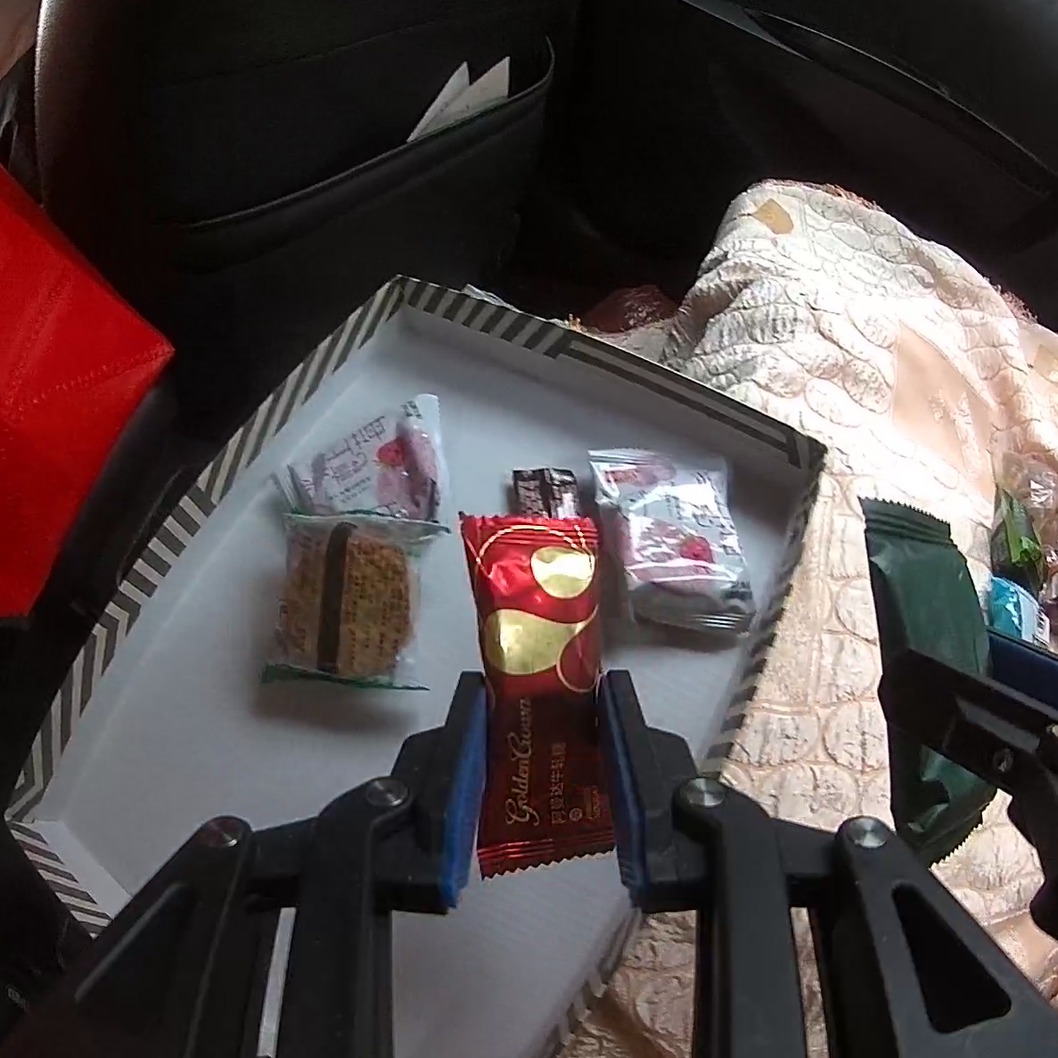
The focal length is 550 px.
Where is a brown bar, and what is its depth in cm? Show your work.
Location: (545, 491)
Edges: (510, 492), (578, 492)
Apparent span = 578 - 510 = 68 px
Actual span: about 2.8 cm
Distance = focal length * actual span / apparent span = 550 * 2.8 / 68 = 22.6 cm
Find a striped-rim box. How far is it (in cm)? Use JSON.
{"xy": [621, 362], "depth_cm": 23.1}
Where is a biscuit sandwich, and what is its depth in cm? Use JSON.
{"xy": [345, 598], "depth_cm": 18.1}
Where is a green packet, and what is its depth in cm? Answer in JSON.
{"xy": [920, 585], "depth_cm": 10.9}
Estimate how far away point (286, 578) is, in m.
0.181
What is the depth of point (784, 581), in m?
0.188
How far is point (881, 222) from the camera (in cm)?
39.0
